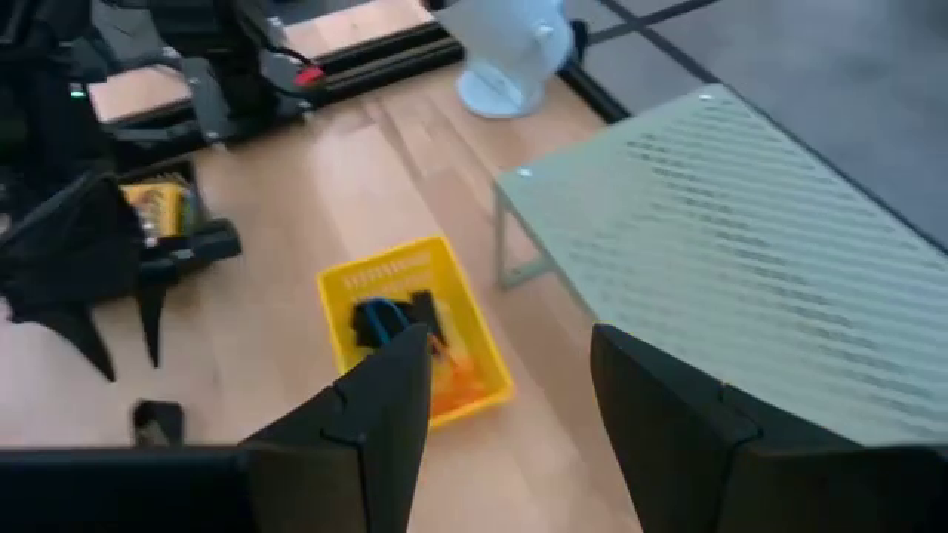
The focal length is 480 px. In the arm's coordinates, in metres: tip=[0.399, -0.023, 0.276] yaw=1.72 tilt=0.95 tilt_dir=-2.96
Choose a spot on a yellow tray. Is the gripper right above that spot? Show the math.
Yellow tray: at (419, 267)
Spot straight below the gripper: (503, 512)
Offset right in the image ≈ -0.068 m
Offset up in the image ≈ 0.191 m
Image right, in the arm's axes = (cos(yaw), sin(yaw)) = (cos(1.72), sin(1.72)) = (-0.149, 0.989)
Image up, in the arm's axes = (-sin(yaw), cos(yaw)) = (-0.989, -0.149)
Move = offset right × image right + offset up × image up = -0.068 × (-0.149, 0.989) + 0.191 × (-0.989, -0.149) = (-0.179, -0.096) m
New position = tip + move = (0.399, -0.023) + (-0.179, -0.096) = (0.220, -0.119) m
Length of the move = √((-0.179)² + (-0.096)²) = 0.203 m
Lined up (within 0.02 m)? 0.203 ≥ 0.02, so no
